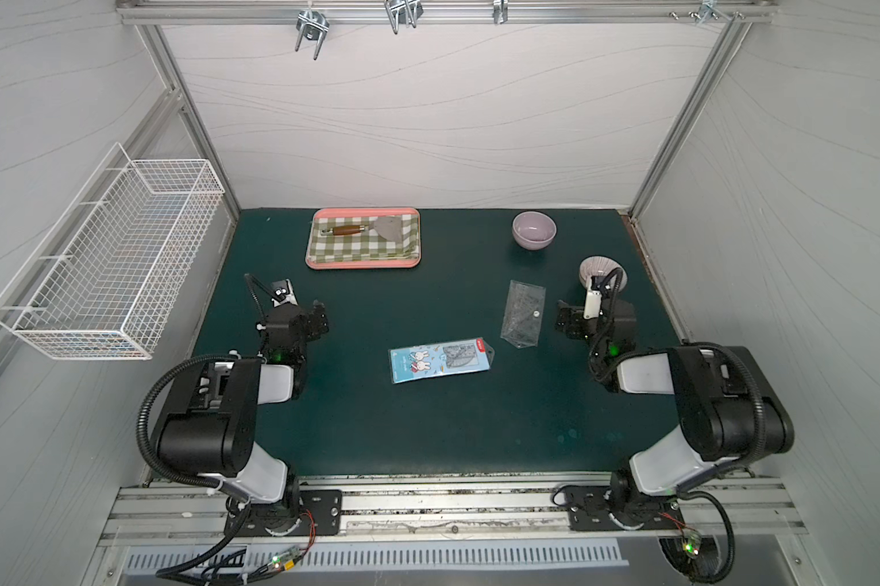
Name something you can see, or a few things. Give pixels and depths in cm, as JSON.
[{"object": "white slotted vent strip", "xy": [308, 555], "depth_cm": 71.3}, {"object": "aluminium top crossbar", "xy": [127, 11], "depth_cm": 78.1}, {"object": "small metal bracket", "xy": [500, 12], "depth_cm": 79.4}, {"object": "metal corner bracket", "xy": [710, 1], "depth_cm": 77.8}]
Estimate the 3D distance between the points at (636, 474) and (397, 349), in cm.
50.8
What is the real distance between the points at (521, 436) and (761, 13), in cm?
94.0
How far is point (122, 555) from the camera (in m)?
0.710
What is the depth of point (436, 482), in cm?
79.4
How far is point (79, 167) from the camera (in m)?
0.693
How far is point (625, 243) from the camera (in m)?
1.182
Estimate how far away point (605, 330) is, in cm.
75.3
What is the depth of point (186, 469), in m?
0.451
